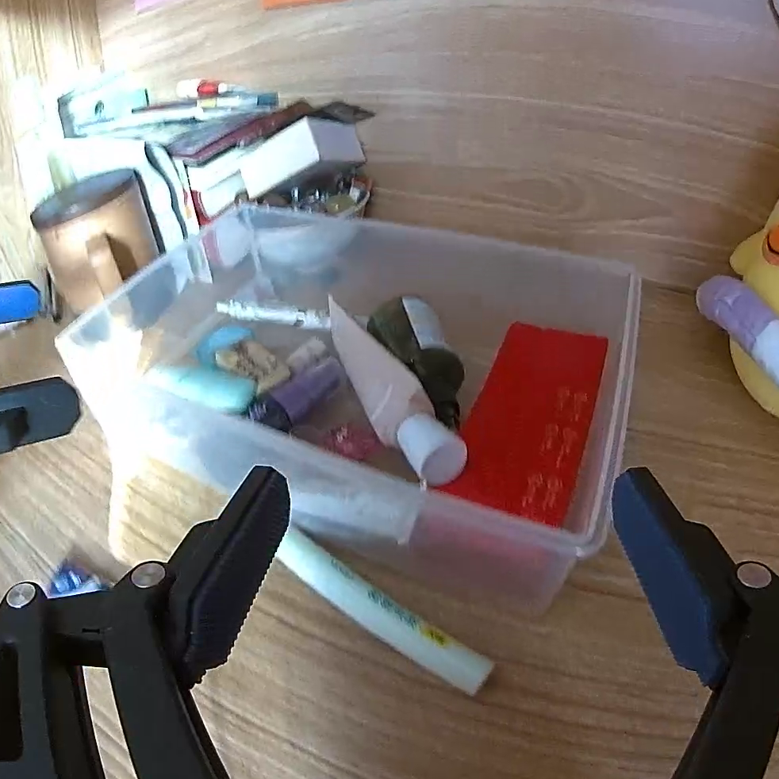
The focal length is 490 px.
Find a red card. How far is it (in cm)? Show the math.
Pixel: (525, 432)
Opposite edges: (476, 400), (588, 435)
Span in pixels = √((588 − 476)² + (435 − 400)²) = 117 px
Physical span ≈ 5.3 cm
Depth = focal length × physical span ÷ span in pixels = 490 × 5.3 ÷ 117 = 22.2 cm
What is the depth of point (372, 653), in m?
0.16
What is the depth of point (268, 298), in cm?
33.7
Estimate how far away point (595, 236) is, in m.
0.36
